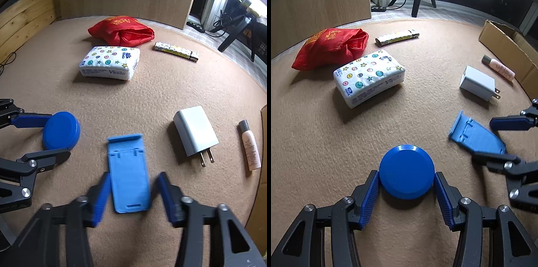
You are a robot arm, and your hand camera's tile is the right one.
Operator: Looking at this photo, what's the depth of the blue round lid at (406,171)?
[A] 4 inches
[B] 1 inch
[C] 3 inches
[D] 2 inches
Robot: [A]
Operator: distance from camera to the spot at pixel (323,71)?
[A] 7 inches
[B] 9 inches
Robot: [A]
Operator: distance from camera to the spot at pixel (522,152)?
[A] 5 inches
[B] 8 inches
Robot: [A]
